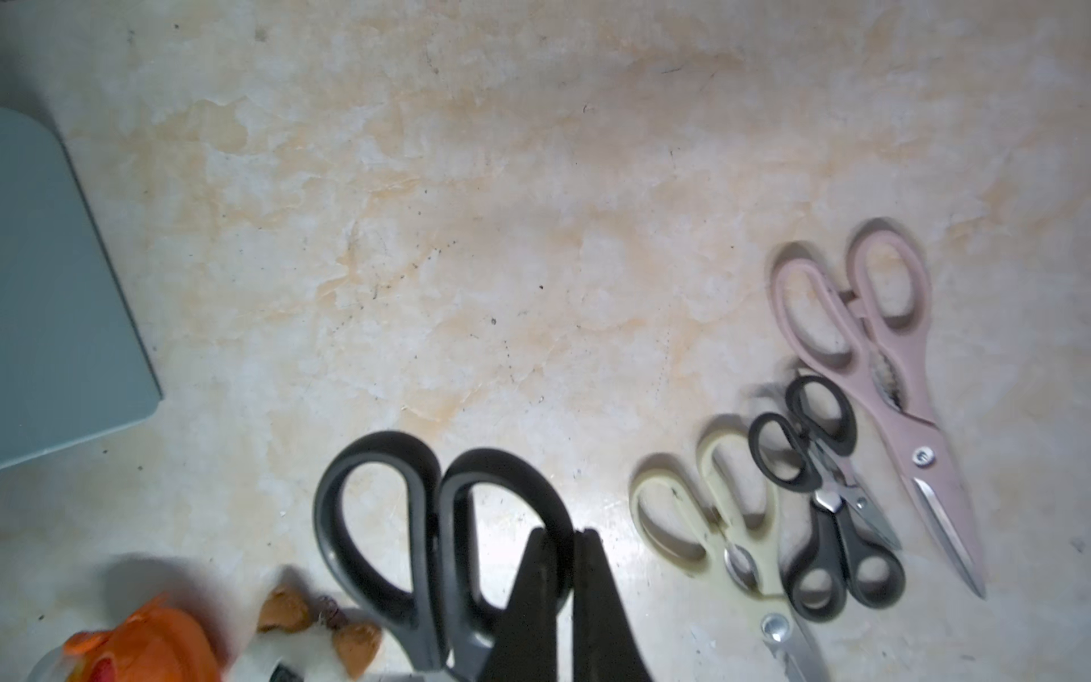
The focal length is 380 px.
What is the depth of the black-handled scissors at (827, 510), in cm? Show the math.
Actual size ≈ 12.7 cm
Edge pixels: (794, 379), (849, 593)
Apparent size = √((849 - 794)² + (593 - 379)²) = 221 px
Depth = focal length · actual size / apparent size = 380 · 12.7 / 221 = 21.8 cm
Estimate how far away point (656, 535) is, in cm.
23.5
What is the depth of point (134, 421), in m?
0.229
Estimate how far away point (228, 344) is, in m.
0.239
